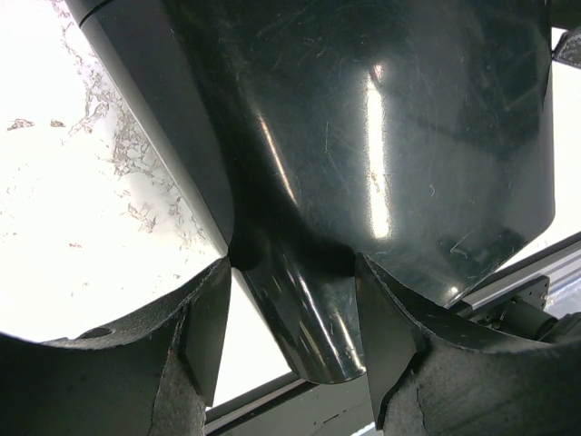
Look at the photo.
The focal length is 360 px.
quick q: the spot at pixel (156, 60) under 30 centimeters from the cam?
Yes

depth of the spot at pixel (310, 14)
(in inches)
Around 4.9 inches

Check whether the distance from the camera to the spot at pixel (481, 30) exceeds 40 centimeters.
No

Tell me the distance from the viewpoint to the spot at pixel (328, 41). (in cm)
Around 12.9 centimeters

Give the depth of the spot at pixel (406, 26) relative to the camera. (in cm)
Around 14.4 centimeters

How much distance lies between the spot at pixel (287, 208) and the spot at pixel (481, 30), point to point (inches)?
Around 5.1 inches

